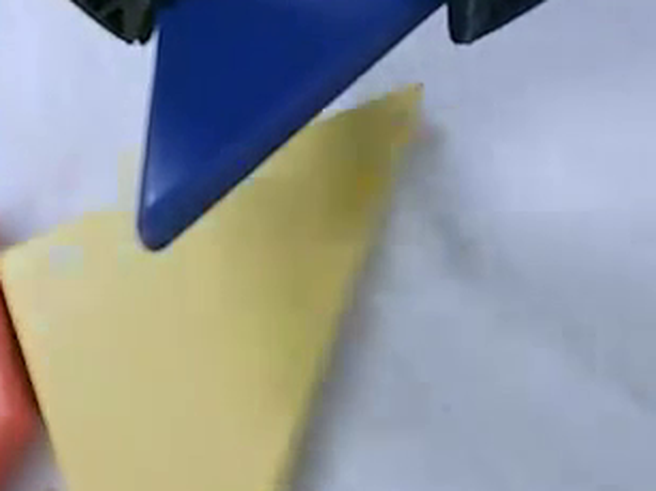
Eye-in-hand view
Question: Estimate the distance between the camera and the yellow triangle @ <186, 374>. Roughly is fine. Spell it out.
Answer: fourteen centimetres

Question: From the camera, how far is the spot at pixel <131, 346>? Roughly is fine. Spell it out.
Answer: fourteen centimetres

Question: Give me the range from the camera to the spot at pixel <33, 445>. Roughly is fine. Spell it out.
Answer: fourteen centimetres

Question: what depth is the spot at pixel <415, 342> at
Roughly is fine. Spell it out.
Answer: fifteen centimetres

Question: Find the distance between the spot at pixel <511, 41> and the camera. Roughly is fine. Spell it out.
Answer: seventeen centimetres

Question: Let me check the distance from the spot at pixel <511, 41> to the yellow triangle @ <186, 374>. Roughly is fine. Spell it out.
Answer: eight centimetres

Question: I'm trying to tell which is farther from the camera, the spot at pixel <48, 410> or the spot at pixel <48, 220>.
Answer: the spot at pixel <48, 220>

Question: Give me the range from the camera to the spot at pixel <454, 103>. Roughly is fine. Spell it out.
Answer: seventeen centimetres

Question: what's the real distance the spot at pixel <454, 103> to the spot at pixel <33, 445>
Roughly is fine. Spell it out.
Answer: eight centimetres

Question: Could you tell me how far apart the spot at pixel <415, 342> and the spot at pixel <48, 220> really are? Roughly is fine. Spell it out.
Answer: six centimetres

